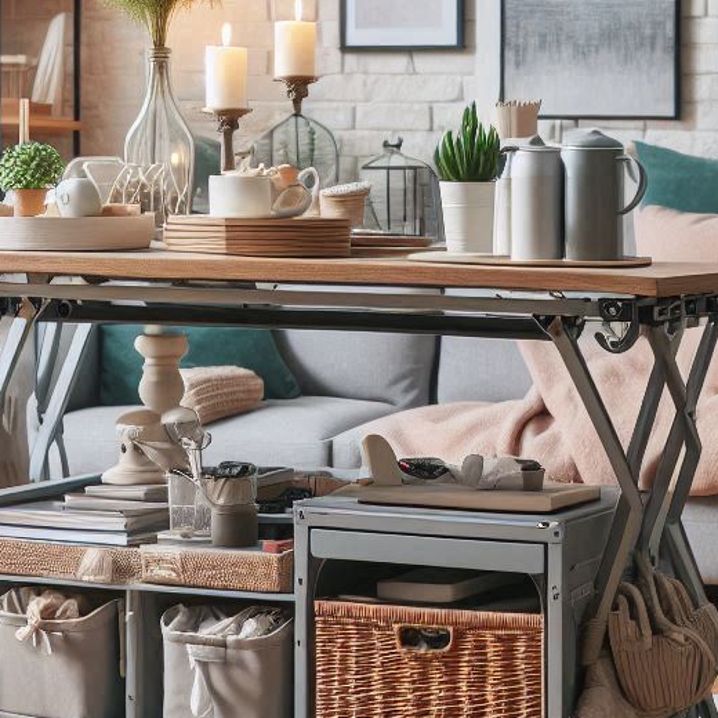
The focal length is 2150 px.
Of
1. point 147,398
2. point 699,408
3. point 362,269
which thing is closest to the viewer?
point 362,269

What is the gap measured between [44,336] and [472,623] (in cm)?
174

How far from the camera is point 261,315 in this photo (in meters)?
2.90

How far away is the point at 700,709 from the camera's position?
112 inches

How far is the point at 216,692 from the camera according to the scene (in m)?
2.66

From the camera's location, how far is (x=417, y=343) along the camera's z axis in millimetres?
4548

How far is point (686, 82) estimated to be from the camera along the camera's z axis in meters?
4.83

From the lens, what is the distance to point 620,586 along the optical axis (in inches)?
103

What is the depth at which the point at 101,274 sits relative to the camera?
2.57 m

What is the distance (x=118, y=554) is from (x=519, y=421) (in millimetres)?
1413

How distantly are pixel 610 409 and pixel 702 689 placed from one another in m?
1.26

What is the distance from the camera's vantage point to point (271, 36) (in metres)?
5.17

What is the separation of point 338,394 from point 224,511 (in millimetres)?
1930

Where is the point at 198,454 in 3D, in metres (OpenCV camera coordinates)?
(-0.21, 0.12, 2.75)

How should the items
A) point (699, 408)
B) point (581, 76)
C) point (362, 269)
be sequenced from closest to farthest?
point (362, 269) → point (699, 408) → point (581, 76)

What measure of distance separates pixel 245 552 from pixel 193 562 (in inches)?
2.7

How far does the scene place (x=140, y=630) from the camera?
2.74 metres

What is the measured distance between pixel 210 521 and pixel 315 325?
30cm

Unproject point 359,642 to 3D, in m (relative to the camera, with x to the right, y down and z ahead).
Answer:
(0.00, 0.34, 2.59)

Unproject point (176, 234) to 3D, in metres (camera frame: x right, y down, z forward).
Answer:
(-0.23, -0.15, 2.66)

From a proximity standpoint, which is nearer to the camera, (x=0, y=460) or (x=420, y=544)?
(x=420, y=544)

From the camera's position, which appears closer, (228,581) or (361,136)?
(228,581)

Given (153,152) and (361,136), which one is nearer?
(153,152)
